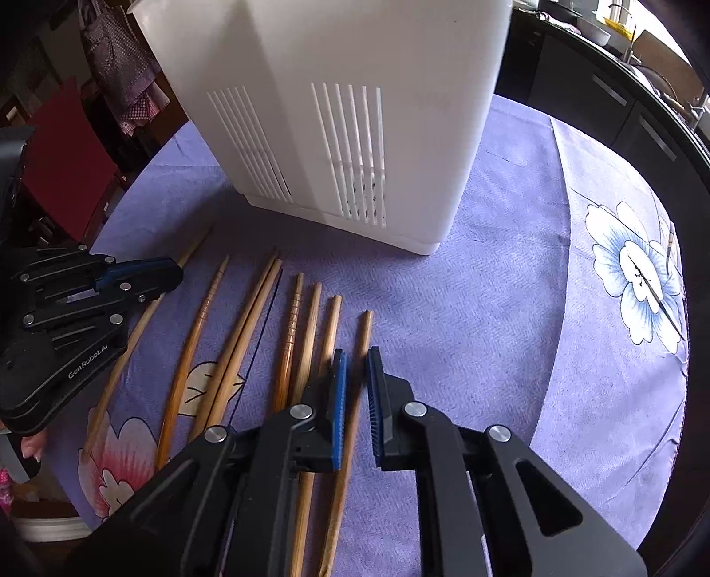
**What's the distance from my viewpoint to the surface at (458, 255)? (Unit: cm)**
14.4 cm

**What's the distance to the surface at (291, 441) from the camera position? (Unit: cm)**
6.5 cm

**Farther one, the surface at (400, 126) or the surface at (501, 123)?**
the surface at (501, 123)

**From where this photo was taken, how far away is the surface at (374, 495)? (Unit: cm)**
10.3 cm

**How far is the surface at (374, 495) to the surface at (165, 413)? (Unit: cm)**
12.7 cm

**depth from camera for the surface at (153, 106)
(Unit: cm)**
75.1 cm

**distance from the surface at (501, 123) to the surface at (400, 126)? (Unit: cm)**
20.1 cm

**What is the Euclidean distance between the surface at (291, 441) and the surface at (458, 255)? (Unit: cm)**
12.5 cm

